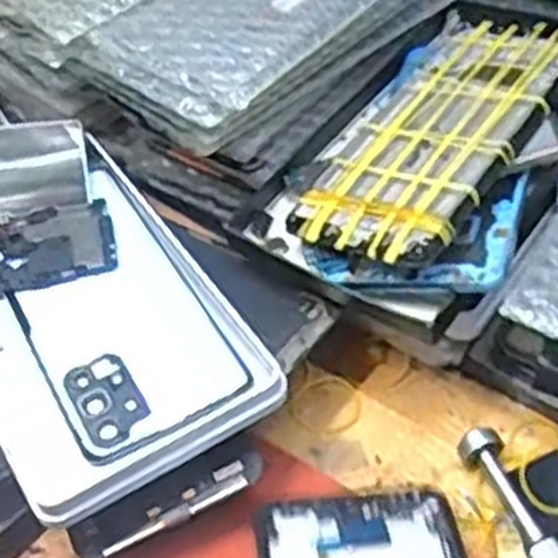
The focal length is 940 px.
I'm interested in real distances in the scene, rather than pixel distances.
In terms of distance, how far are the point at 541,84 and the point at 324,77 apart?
3.70 inches

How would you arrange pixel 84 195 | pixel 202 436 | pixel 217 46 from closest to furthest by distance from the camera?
pixel 202 436
pixel 217 46
pixel 84 195

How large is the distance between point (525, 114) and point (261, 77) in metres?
0.110

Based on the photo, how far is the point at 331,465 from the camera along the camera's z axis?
15.10 inches

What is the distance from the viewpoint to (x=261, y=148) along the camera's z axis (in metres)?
0.414

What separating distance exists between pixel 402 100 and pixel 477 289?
0.370ft

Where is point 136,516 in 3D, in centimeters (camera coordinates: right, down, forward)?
(-5.2, 8.6, 34.5)

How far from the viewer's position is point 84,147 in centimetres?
44.3

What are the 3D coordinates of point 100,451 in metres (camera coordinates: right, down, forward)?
(-0.065, 0.063, 0.346)

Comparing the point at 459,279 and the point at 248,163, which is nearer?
the point at 459,279

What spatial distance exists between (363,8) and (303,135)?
0.064 m

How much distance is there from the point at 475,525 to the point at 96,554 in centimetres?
14.2

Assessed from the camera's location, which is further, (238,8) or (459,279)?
(238,8)

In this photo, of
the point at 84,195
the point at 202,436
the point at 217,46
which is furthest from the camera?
the point at 84,195

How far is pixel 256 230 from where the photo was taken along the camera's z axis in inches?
15.98

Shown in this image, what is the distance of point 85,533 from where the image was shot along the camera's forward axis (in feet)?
1.109

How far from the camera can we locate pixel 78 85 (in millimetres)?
454

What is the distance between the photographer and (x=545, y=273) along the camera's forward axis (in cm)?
35.4

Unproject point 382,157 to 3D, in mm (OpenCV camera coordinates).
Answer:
(44, -51, 395)

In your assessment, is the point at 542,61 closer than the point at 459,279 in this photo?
No

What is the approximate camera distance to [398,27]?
44.2 centimetres

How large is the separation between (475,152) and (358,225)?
56mm

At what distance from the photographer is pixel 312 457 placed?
1.265 feet
